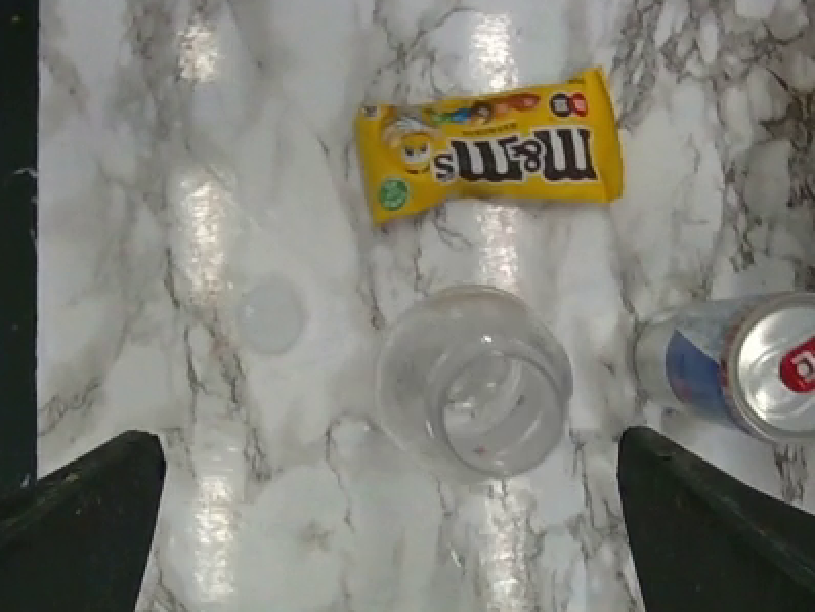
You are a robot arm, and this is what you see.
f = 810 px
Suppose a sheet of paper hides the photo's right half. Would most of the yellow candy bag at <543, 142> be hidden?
Yes.
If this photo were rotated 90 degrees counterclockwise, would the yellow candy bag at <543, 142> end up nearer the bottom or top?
Top.
